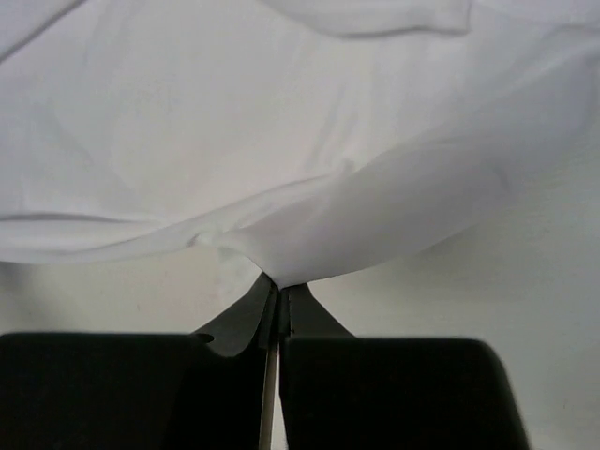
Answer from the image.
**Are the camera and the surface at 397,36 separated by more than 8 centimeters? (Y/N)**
Y

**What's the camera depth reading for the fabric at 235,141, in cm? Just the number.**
25.7

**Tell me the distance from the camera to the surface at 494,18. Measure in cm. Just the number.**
17.9

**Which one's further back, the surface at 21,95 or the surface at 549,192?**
surface at 21,95

